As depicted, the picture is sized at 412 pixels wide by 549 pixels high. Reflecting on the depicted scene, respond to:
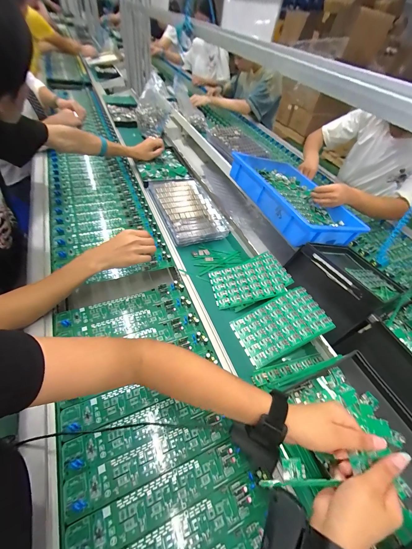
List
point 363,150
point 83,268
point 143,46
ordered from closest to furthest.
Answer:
1. point 83,268
2. point 363,150
3. point 143,46

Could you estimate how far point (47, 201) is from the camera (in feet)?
2.35

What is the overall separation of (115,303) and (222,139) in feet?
2.69

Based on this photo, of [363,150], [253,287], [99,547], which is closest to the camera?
[99,547]

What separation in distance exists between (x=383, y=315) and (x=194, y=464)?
1.677ft

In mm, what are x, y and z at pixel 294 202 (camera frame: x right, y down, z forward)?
(272, -223, 704)

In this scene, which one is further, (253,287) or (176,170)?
(176,170)

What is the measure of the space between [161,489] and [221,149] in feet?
3.65

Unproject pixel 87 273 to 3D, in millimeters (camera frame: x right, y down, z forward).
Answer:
(-237, -3, 458)

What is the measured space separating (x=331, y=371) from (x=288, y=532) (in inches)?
10.00

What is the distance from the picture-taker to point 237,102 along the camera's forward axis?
4.514ft

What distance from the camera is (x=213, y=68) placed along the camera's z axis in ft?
6.39

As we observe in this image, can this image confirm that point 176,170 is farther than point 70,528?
Yes

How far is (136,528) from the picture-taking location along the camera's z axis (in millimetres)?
305

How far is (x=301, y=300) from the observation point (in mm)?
510

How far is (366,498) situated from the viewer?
9.56 inches

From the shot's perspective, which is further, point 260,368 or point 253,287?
point 253,287

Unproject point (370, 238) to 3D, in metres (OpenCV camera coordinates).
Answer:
(0.580, -0.129, 0.808)

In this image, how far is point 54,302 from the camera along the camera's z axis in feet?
1.52

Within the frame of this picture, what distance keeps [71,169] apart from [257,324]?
86.8cm

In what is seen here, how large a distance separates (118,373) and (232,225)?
1.708 feet

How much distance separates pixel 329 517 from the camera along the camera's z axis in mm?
242

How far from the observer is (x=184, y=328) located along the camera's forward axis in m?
0.50
